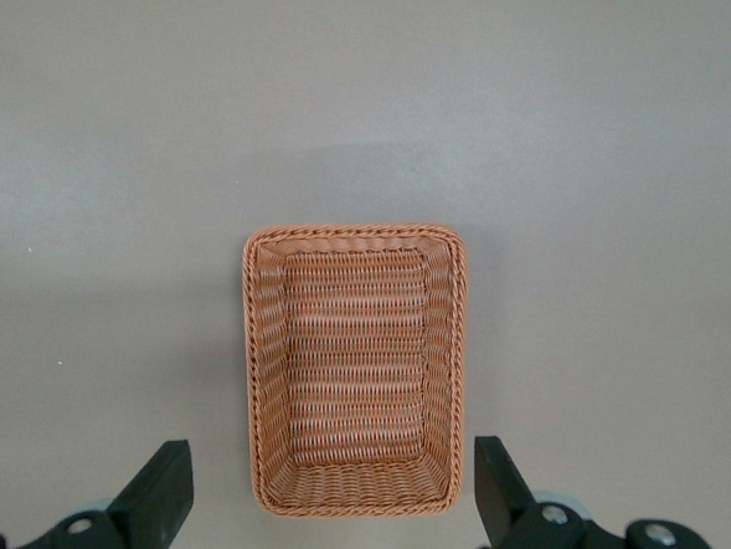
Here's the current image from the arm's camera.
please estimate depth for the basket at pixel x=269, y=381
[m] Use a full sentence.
The basket at pixel x=269, y=381 has a depth from the camera of 0.569 m.
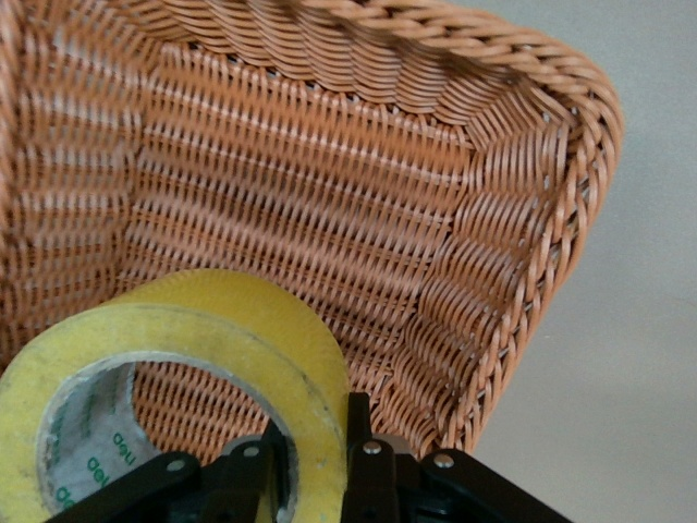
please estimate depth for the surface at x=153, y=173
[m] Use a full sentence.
The surface at x=153, y=173 has a depth from the camera of 0.239 m.
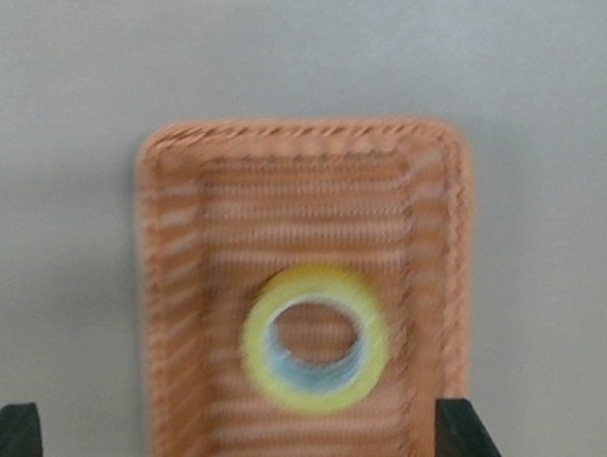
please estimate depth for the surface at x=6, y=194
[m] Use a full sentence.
The surface at x=6, y=194 has a depth from the camera of 0.559 m.
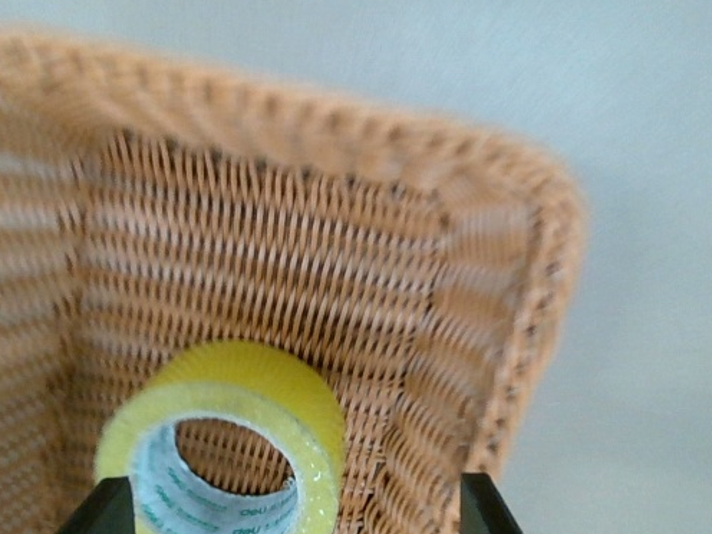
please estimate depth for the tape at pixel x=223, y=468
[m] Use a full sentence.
The tape at pixel x=223, y=468 has a depth from the camera of 0.293 m.
